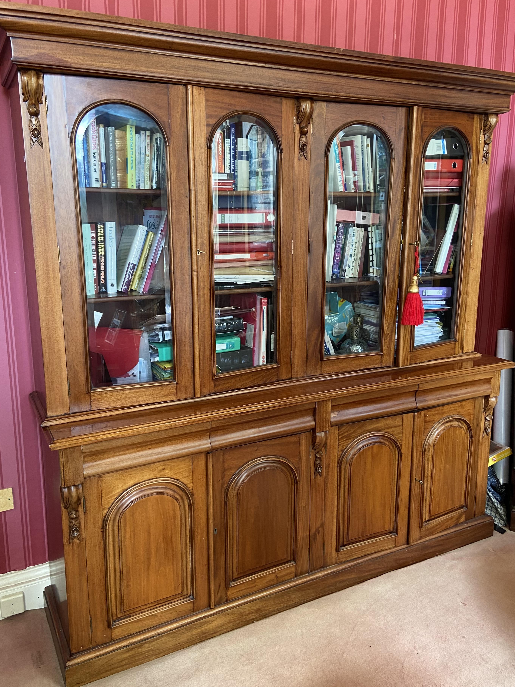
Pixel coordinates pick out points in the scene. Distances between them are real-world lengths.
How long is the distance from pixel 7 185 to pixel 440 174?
1.64 metres

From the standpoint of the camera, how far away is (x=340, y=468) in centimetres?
222

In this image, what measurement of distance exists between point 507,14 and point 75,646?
3.39 metres

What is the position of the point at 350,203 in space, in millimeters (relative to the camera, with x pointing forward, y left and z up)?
(2087, -350, 527)

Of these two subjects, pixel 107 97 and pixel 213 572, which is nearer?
pixel 107 97

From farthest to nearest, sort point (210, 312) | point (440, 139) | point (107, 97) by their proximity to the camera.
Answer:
point (440, 139), point (210, 312), point (107, 97)

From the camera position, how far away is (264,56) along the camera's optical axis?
1.70m

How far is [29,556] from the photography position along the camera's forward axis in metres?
2.20

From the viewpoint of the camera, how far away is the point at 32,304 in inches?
72.5

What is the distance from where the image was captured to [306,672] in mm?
1913

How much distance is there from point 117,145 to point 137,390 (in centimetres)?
75

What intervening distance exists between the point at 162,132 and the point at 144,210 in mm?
240

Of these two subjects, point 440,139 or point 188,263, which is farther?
point 440,139

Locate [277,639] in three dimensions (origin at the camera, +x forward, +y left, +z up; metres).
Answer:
(2.05, -0.07, -1.08)

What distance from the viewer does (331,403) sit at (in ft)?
6.97

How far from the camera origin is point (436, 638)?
208 centimetres

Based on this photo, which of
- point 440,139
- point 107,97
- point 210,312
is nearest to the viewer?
point 107,97

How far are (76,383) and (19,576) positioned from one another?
1.00 m

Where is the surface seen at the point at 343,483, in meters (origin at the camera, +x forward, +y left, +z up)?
(2.23, -0.34, -0.56)

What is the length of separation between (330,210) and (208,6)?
932 millimetres

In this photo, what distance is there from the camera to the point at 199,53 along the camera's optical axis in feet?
5.32

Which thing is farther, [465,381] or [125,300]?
[465,381]

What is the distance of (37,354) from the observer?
6.04ft
